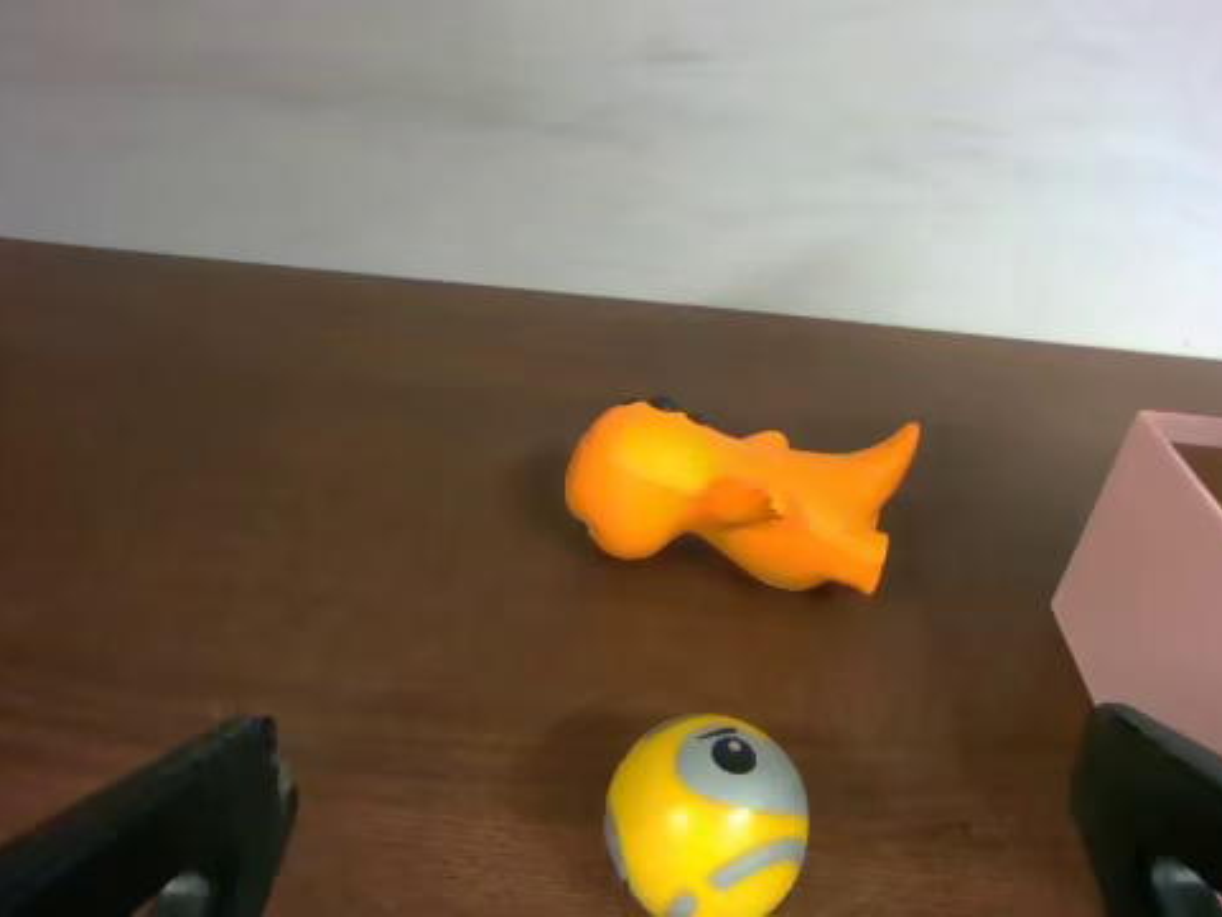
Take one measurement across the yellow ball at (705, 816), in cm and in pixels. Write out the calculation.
Actual size ≈ 5.5 cm
Opposite edges: (607, 816), (805, 816)
Size in the image = 805 - 607 = 198 px
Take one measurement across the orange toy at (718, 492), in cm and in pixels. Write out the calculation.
Actual size ≈ 12.9 cm
Opposite edges: (569, 478), (880, 509)
Size in the image = sqrt((880 - 569)^2 + (509 - 478)^2) = 313 px
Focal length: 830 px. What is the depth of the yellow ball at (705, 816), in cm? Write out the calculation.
Depth = focal length * actual size / size in the image = 830 * 5.5 / 198 = 23.1 cm
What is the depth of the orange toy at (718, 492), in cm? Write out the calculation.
Depth = focal length * actual size / size in the image = 830 * 12.9 / 313 = 34.2 cm
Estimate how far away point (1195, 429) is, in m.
0.308
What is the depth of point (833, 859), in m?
0.259
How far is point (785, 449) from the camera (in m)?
0.355
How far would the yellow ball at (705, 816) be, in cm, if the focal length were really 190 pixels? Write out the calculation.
Depth = focal length * actual size / size in the image = 190 * 5.5 / 198 = 5.3 cm
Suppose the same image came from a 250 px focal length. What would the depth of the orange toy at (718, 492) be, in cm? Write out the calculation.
Depth = focal length * actual size / size in the image = 250 * 12.9 / 313 = 10.3 cm
